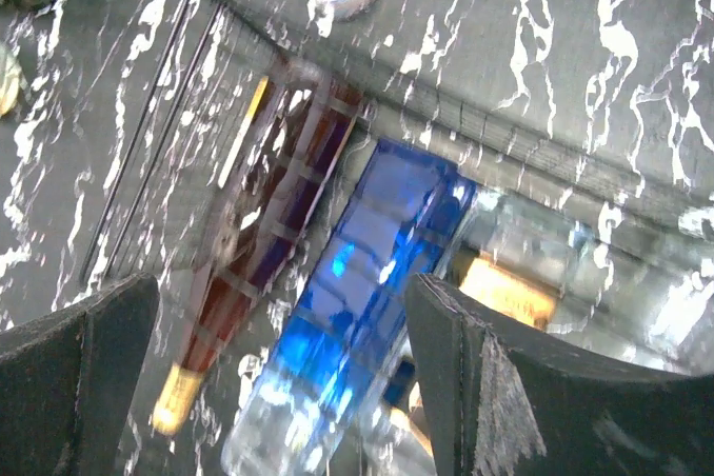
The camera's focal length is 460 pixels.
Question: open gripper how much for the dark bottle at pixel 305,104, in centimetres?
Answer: 6.5 centimetres

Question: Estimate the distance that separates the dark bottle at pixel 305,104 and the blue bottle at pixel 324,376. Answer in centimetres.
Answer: 18.8 centimetres

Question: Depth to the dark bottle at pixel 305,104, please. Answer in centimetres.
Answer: 30.8 centimetres

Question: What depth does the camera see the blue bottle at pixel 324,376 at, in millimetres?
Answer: 319 millimetres

